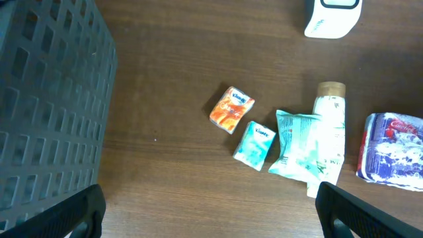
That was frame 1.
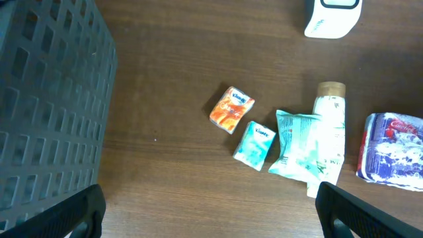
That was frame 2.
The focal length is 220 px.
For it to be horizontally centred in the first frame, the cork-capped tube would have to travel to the left.
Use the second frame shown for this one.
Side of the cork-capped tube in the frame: right.
